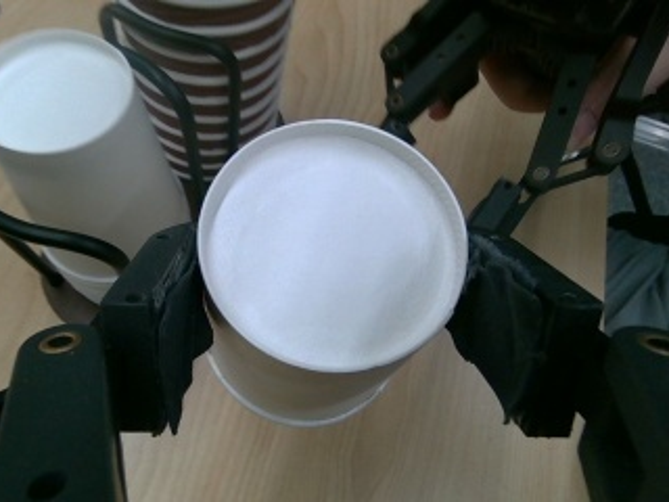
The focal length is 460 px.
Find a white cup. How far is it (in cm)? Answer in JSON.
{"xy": [329, 260], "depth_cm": 8.9}
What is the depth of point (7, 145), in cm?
14.6
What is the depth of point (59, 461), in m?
0.05
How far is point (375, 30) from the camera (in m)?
0.39
